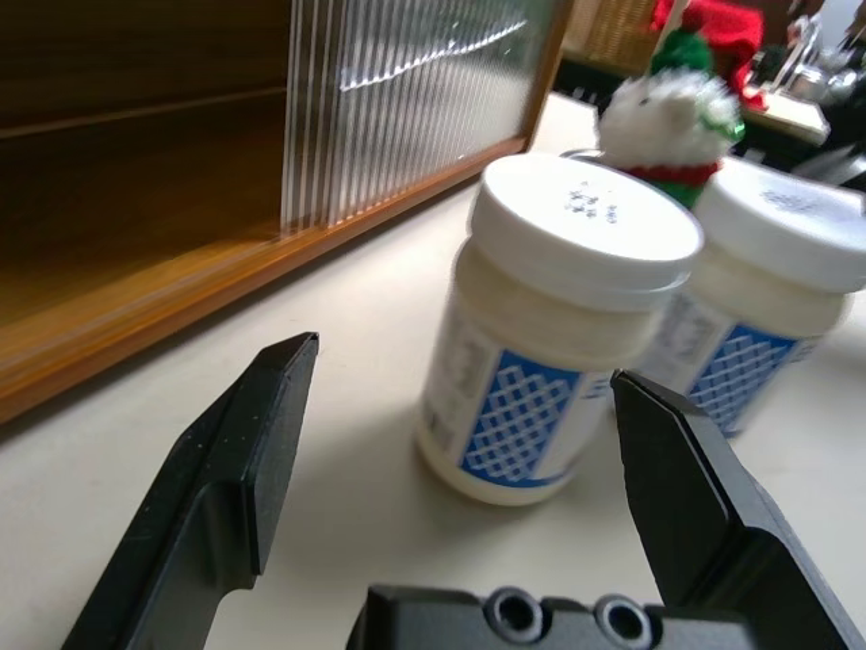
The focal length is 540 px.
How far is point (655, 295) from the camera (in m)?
0.129
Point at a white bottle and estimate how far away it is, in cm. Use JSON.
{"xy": [575, 256], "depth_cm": 11.9}
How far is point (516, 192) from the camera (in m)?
0.136
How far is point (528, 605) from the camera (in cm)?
6.0
